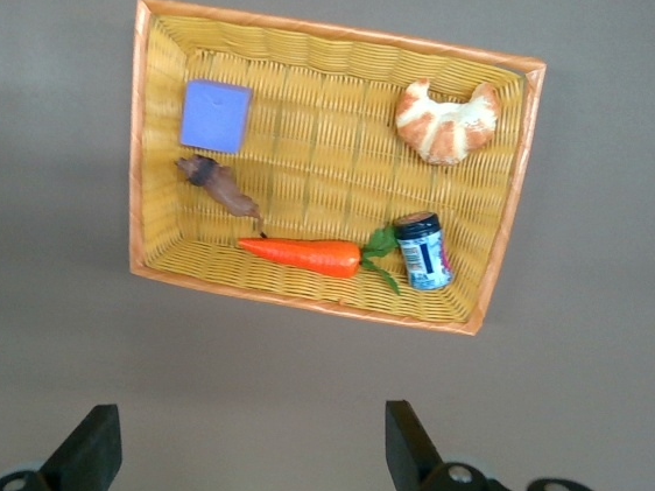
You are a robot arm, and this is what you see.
The breadth of the yellow basket is about 15.7 inches.
The purple cube measures 2.5 inches across.
The scene depth at the yellow basket is 20.4 inches.
Along the camera's viewing axis, the croissant at <443, 131> is 17.7 inches out.
The range from the camera to the purple cube is 17.6 inches.
